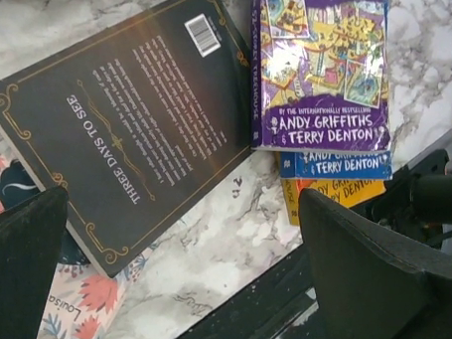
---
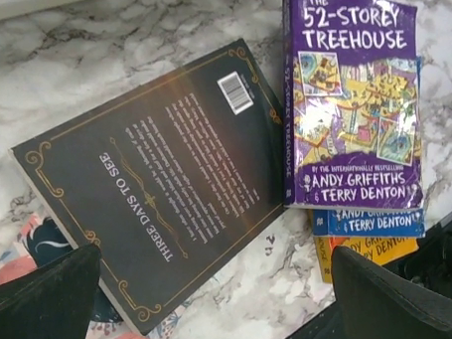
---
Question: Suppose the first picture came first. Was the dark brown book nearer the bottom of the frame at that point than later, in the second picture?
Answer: No

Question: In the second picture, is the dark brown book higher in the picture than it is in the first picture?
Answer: No

